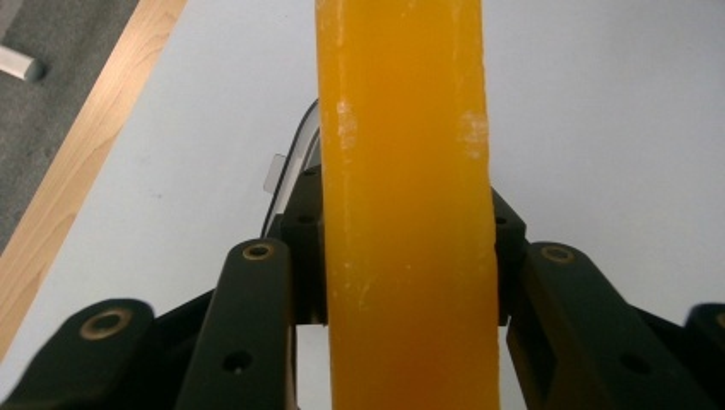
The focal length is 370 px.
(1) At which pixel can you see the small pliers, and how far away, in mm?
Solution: I can't see the small pliers here.
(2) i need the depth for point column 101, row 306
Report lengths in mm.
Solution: 62 mm.
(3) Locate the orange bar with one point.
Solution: column 407, row 161
